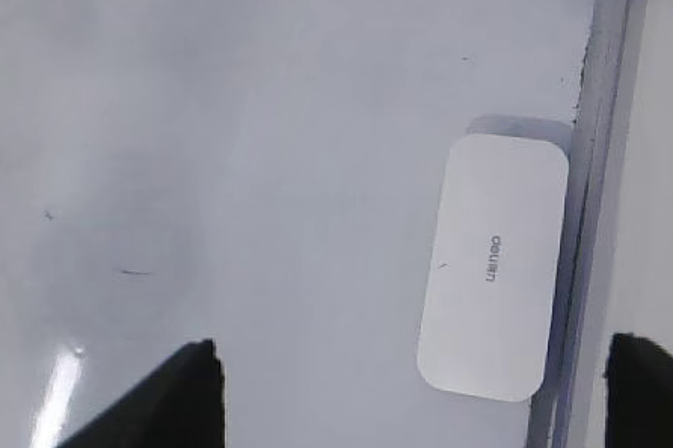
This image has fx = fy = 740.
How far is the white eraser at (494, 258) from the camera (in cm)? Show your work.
Actual size ~ 13.1 cm
Edge pixels: (476, 393), (511, 138)
Size in the image = sqrt((511 - 476)**2 + (393 - 138)**2) = 257 px
Distance from the camera = focal length * actual size / size in the image = 740 * 13.1 / 257 = 37.7 cm
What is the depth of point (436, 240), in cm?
38.1
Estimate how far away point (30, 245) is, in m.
0.430
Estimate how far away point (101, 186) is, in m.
0.434
